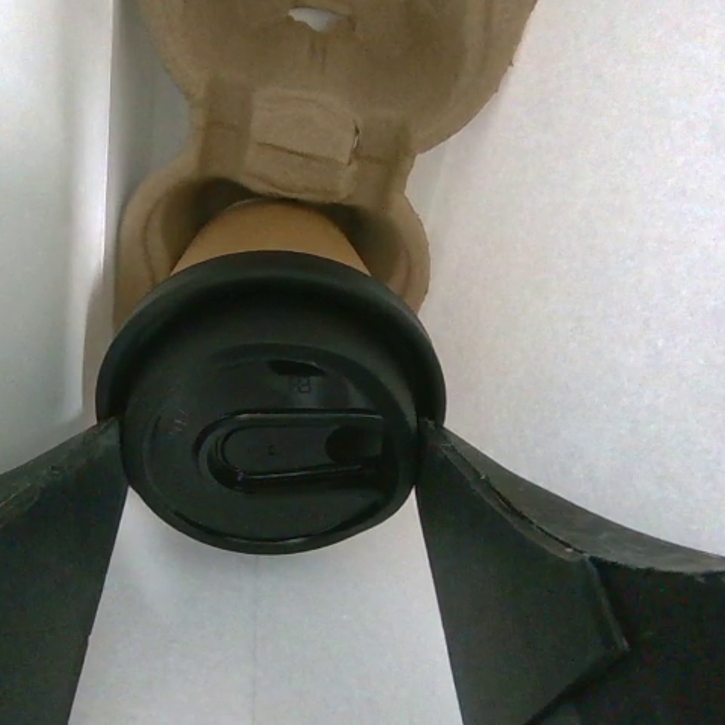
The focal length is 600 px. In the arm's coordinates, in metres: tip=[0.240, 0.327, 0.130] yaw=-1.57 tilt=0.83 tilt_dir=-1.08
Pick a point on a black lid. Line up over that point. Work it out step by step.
Black lid: pixel (272, 381)
Going straight down, the gripper lands at: (268, 432)
Offset right in the picture ~ -0.008 m
Offset up in the picture ~ 0.023 m
Picture right, in the arm's axes = (cos(yaw), sin(yaw)) = (cos(-1.57), sin(-1.57)) = (0.001, -1.000)
Picture up, in the arm's axes = (-sin(yaw), cos(yaw)) = (1.000, 0.001)
Move = offset right * picture right + offset up * picture up = -0.008 * (0.001, -1.000) + 0.023 * (1.000, 0.001) = (0.023, 0.008) m
New position = tip + move = (0.240, 0.327) + (0.023, 0.008) = (0.263, 0.335) m
Distance to move = sqrt(0.023**2 + 0.008**2) = 0.024 m
Lined up already (within 0.02 m)? 0.024 >= 0.02, so no
